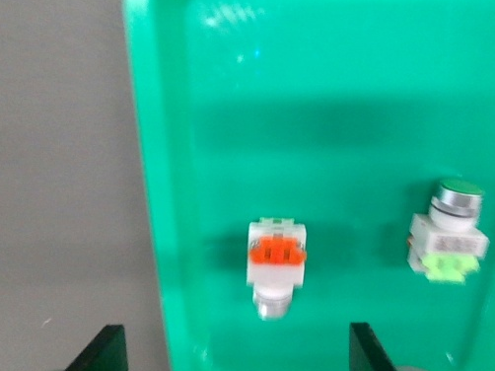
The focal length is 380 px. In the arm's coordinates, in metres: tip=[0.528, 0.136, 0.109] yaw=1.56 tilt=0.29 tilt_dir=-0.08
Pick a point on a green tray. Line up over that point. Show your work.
Green tray: pixel (314, 94)
Going straight down, the gripper lands at: (249, 256)
Gap right in the picture ≈ 0.041 m
Gap up in the picture ≈ 0.095 m
Picture right, in the arm's axes = (cos(yaw), sin(yaw)) = (cos(1.56), sin(1.56)) = (0.011, 1.000)
Picture up, in the arm's axes = (-sin(yaw), cos(yaw)) = (-1.000, 0.011)
Move = gap right × picture right + gap up × picture up = 0.041 × (0.011, 1.000) + 0.095 × (-1.000, 0.011) = (-0.095, 0.042) m
Goal = tip + move = (0.528, 0.136) + (-0.095, 0.042) = (0.433, 0.178) m
Length of the move = √((-0.095)² + 0.042²) = 0.104 m
Lined up already (within 0.02 m)? 0.104 ≥ 0.02, so no
